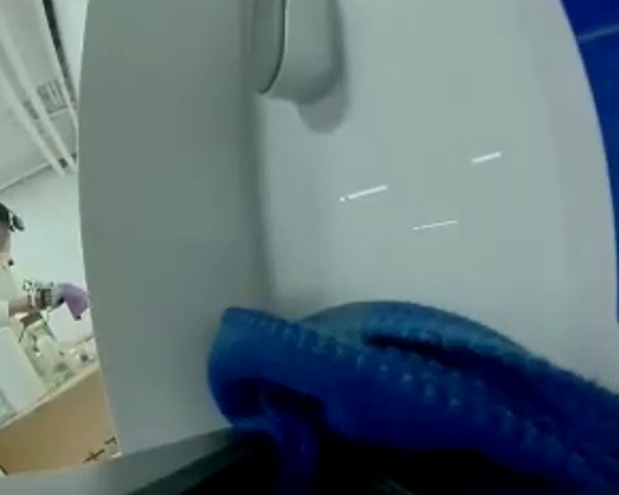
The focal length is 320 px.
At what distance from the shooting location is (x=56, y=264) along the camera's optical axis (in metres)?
3.59

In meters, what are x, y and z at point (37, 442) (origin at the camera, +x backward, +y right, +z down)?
(-0.638, -0.768, 0.534)

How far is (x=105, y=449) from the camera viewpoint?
72.9 centimetres

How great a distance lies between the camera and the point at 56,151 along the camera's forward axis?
10.440 ft

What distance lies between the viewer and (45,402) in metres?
0.67

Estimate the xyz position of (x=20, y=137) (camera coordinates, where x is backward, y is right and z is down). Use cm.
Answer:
(-293.2, -336.8, -137.0)

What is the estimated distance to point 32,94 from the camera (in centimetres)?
203.1

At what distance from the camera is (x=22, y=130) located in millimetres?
2884

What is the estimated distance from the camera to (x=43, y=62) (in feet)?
6.26

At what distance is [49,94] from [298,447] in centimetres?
351.0

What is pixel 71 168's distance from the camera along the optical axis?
3.72m

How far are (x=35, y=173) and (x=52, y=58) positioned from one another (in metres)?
2.63
